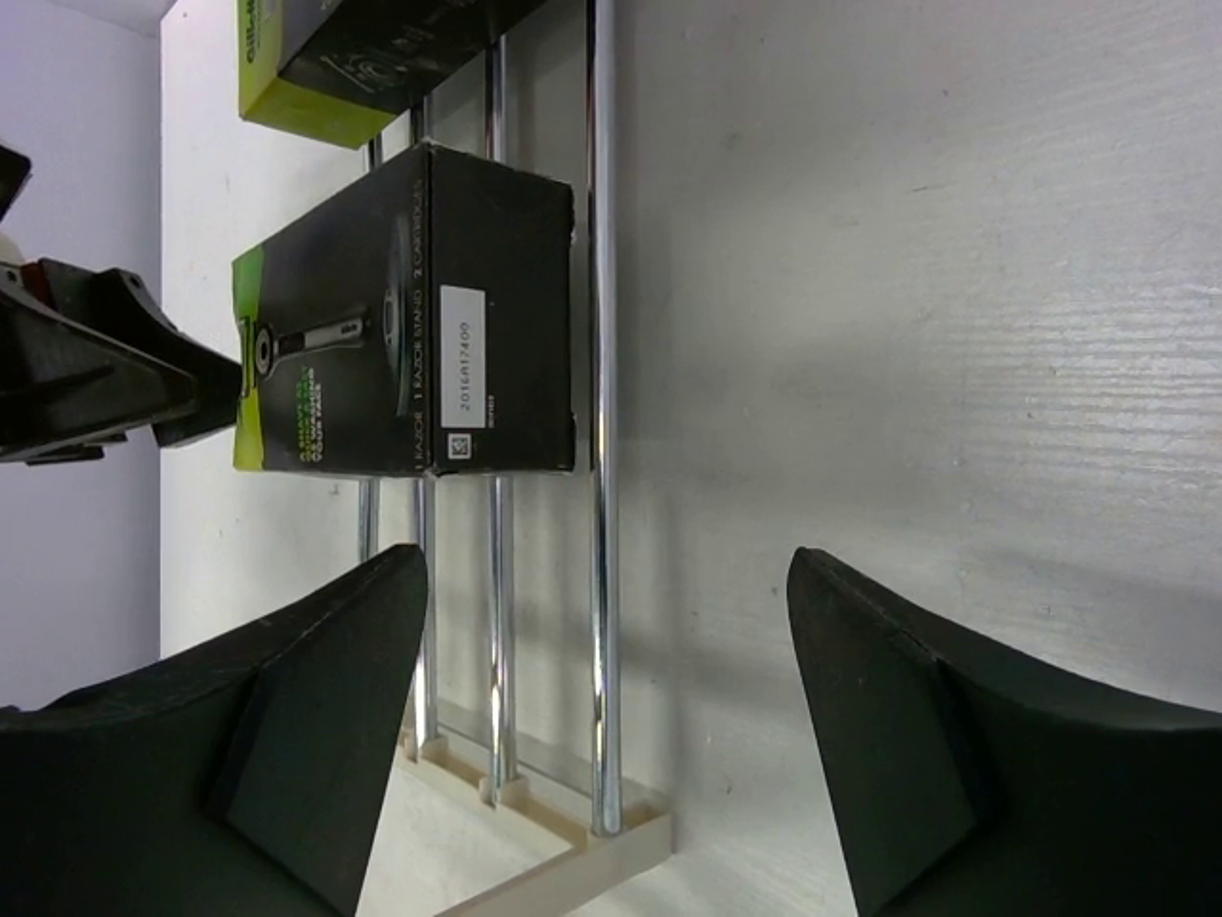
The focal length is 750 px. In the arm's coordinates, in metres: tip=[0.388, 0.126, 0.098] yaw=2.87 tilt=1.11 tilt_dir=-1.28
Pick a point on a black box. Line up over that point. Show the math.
Black box: pixel (409, 316)
Where the gripper would land: (836, 522)
Error right in the image ≈ -0.090 m
Error up in the image ≈ 0.059 m
Image right, in the arm's axes = (cos(yaw), sin(yaw)) = (cos(2.87), sin(2.87)) = (-0.963, 0.268)
Image up, in the arm's axes = (-sin(yaw), cos(yaw)) = (-0.268, -0.963)
Move = error right × image right + error up × image up = -0.090 × (-0.963, 0.268) + 0.059 × (-0.268, -0.963) = (0.071, -0.081) m
Target = tip + move = (0.388, 0.126) + (0.071, -0.081) = (0.459, 0.045) m
Distance to move = √(0.071² + (-0.081)²) = 0.108 m
Lined up before moving (within 0.02 m)? 0.108 ≥ 0.02, so no
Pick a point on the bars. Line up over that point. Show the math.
Bars: pixel (602, 384)
Where the gripper would land: (836, 522)
Error right in the image ≈ -0.068 m
Error up in the image ≈ 0.040 m
Image right, in the arm's axes = (cos(yaw), sin(yaw)) = (cos(2.87), sin(2.87)) = (-0.963, 0.268)
Image up, in the arm's axes = (-sin(yaw), cos(yaw)) = (-0.268, -0.963)
Move = error right × image right + error up × image up = -0.068 × (-0.963, 0.268) + 0.040 × (-0.268, -0.963) = (0.055, -0.057) m
Target = tip + move = (0.388, 0.126) + (0.055, -0.057) = (0.443, 0.069) m
Distance to move = √(0.055² + (-0.057)²) = 0.079 m
Lined up before moving (within 0.02 m)? 0.079 ≥ 0.02, so no
